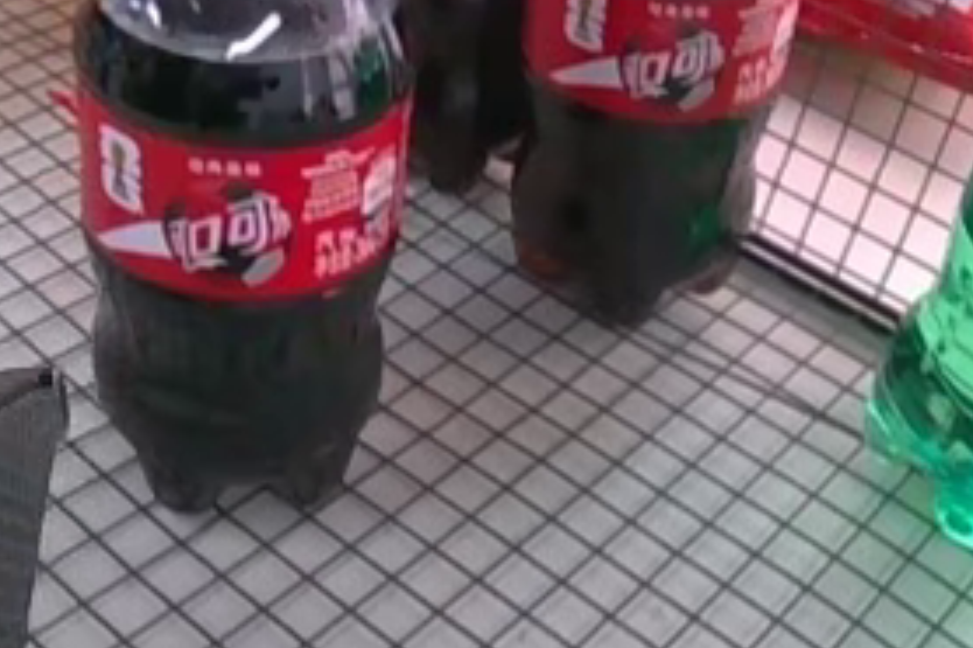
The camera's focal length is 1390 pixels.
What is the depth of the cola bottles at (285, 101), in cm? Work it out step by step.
Physical size ≈ 6.1 cm
Edges: (71, 108), (411, 97)
Apparent size = √((411 − 71)² + (108 − 97)²) = 340 px
Distance = focal length × physical size ÷ apparent size = 1390 × 6.1 ÷ 340 = 24.9 cm
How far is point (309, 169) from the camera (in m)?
0.243
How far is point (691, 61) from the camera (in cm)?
30.2
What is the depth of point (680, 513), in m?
0.317
